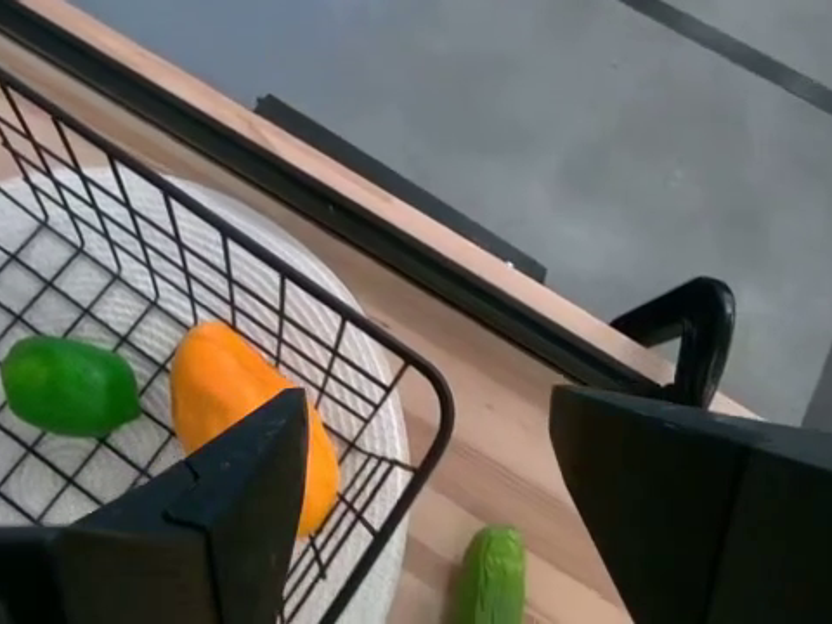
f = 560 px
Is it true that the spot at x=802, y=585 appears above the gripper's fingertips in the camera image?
No.
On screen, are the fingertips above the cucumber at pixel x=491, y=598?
Yes.
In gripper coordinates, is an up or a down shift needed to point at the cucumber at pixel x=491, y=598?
Down.
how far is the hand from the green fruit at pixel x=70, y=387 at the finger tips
9.2 inches.
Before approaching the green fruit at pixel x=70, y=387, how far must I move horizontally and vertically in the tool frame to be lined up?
Left: 6.5 inches and down: 3.0 inches.
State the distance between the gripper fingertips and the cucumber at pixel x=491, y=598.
8.3 inches.
